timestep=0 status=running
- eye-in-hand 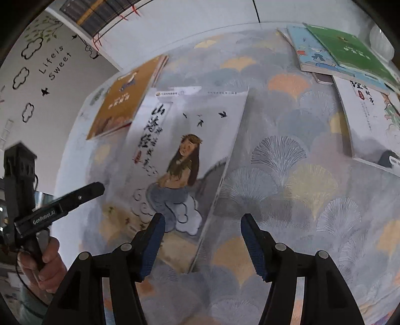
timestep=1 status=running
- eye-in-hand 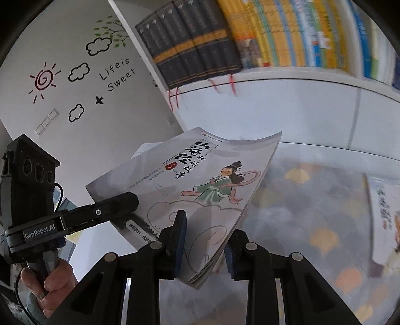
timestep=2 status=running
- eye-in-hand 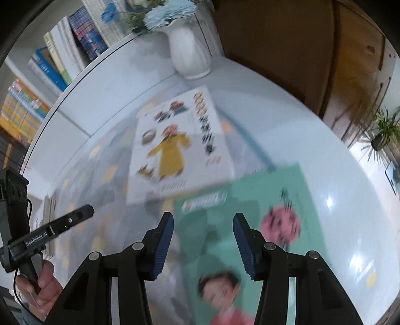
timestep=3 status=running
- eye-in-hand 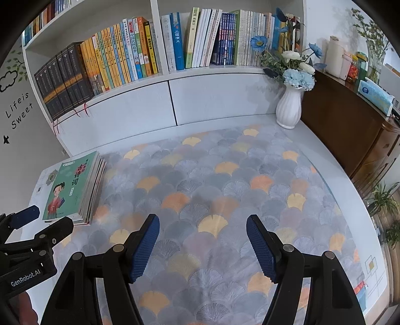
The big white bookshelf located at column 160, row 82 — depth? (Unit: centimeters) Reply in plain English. It's 39.0 cm away.
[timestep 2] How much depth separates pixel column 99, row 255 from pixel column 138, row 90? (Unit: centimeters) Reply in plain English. Approximately 36.3 cm.
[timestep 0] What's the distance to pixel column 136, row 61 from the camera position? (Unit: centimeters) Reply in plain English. Around 42.1 cm.
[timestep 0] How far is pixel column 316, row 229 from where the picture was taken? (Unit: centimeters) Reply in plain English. Around 12.7 cm.
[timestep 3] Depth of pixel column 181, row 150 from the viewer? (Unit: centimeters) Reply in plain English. The camera is 42.2 cm from pixel column 181, row 150.
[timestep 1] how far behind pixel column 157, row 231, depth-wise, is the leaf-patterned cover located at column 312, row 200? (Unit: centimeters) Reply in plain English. It's 14.3 cm deeper.
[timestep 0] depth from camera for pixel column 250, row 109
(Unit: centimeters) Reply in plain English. Approximately 19.6 cm.
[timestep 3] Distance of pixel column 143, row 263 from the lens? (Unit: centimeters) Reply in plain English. Around 7.4 cm.
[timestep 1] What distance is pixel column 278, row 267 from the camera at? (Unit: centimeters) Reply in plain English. 6.3 cm or so.
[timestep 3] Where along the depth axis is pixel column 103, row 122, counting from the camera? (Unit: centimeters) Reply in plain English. Looks like 43.4 cm.
